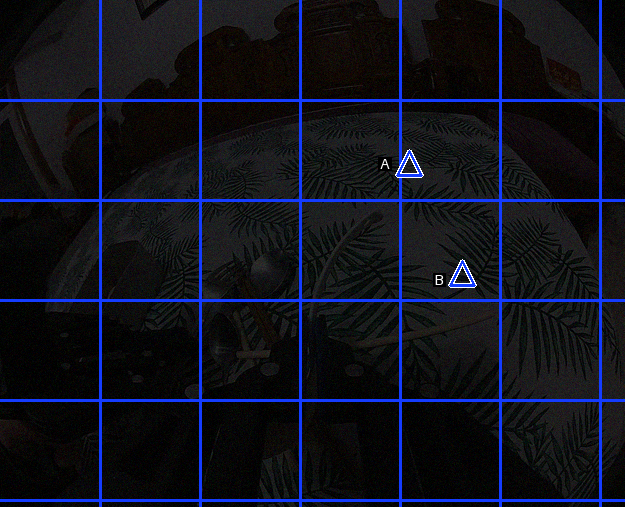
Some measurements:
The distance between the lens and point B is 17 centimeters.
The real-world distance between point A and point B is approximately 19 centimeters.
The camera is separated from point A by 30 centimeters.
